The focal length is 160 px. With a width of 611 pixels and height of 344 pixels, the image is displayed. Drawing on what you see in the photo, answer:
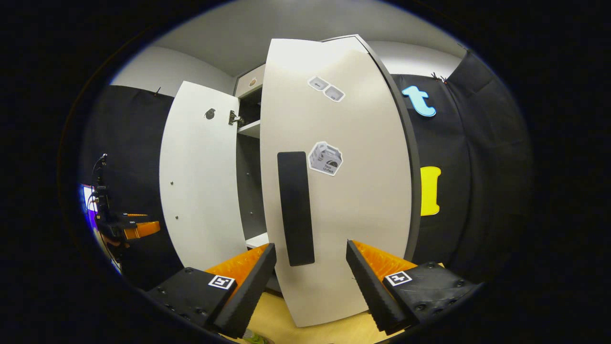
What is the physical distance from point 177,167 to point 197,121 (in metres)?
0.166

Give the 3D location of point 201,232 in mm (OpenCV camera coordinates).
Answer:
(-291, 178, 325)

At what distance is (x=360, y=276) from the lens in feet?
0.287

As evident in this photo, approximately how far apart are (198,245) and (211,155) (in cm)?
29.8

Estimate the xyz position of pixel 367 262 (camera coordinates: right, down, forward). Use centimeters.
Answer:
(4.7, 7.5, 9.4)

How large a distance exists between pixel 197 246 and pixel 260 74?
0.669m

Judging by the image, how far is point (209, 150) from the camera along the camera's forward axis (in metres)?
0.382

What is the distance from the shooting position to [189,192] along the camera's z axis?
1.034ft

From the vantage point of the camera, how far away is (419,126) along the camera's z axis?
2.150 ft

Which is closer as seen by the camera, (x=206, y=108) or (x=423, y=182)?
(x=206, y=108)

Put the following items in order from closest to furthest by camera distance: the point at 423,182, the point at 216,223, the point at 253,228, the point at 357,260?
the point at 357,260
the point at 216,223
the point at 253,228
the point at 423,182

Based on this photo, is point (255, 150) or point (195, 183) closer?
point (195, 183)

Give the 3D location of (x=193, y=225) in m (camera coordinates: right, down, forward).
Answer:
(-0.303, 0.150, 0.307)

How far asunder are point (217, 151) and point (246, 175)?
144mm

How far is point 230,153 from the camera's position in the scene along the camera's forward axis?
45.1cm

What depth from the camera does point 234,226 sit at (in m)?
0.431

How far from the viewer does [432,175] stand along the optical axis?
626 millimetres

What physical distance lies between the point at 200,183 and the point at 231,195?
0.388 feet

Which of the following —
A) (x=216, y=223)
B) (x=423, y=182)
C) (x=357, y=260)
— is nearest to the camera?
(x=357, y=260)

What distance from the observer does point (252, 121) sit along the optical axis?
547mm

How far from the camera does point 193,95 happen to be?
30.8 cm

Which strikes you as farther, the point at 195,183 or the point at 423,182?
the point at 423,182

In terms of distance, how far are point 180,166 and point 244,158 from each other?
241 mm
